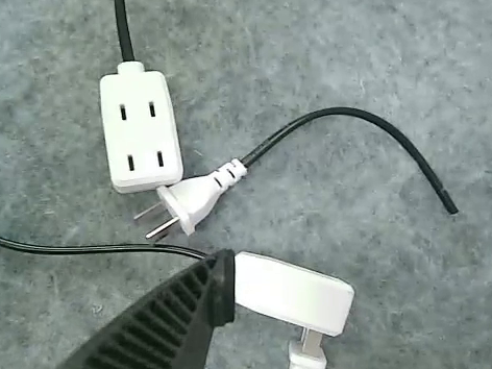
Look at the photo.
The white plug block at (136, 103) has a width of 3 cm.
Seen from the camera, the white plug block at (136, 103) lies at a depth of 20 cm.
